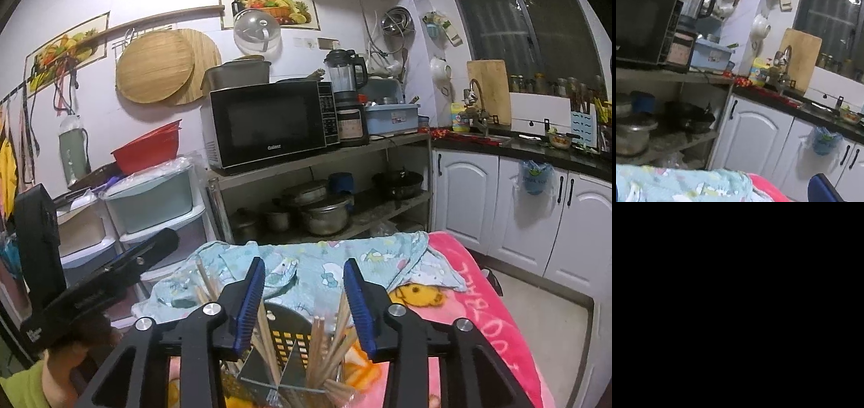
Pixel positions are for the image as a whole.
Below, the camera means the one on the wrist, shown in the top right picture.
Q1. How much greater is the camera distance to the spot at [747, 111] than to the spot at [626, 88]?
A1. 0.34 m

Q2. In terms of distance from the camera, by what margin does the spot at [750, 41] exceed the spot at [753, 117]?
A2. 0.33 m

Q3. Answer this for the image: the spot at [649, 178] closer to the camera than the spot at [661, 65]? True or false?
A3. true

Q4. I need to know if the spot at [779, 31] is closer than 1 m to the camera. True or false?
A4. false

Q5. How far from the spot at [750, 41] is the spot at [753, 117]?
A5. 0.66 m

